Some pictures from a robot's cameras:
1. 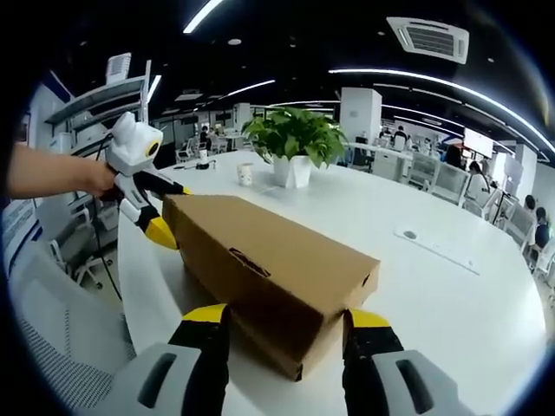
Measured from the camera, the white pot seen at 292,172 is 65.1 centimetres away.
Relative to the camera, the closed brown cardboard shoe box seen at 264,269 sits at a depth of 11.2 centimetres.
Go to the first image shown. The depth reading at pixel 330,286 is 10.4 centimetres.
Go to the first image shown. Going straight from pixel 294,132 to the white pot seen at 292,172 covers 15.2 centimetres.
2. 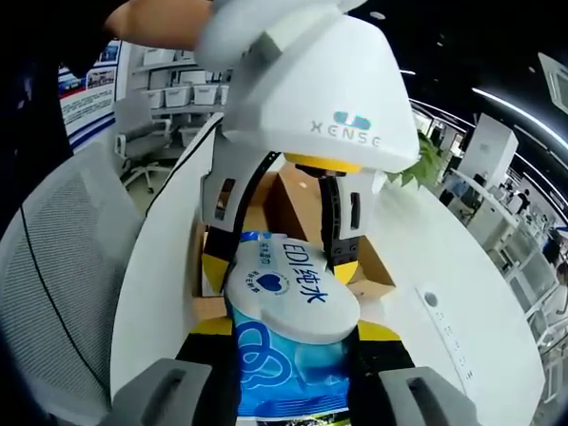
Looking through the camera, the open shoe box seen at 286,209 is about 36.8 centimetres away.
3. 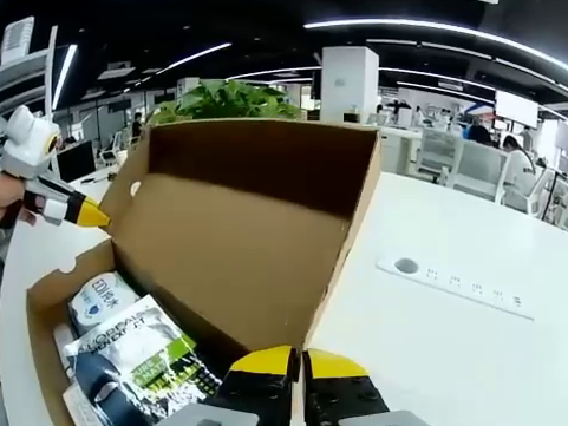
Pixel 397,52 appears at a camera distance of 442.5 centimetres.
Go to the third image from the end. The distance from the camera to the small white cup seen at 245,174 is 70.1 centimetres.
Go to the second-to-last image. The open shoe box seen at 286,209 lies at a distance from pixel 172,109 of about 219.3 centimetres.
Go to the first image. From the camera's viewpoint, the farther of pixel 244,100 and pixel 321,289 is pixel 244,100.
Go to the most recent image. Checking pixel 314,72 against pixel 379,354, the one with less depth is pixel 379,354.
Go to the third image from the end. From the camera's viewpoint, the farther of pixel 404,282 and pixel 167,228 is pixel 404,282.
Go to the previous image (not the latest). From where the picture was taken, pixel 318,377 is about 6.6 centimetres away.
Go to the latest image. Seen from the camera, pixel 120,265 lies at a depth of 27.2 centimetres.
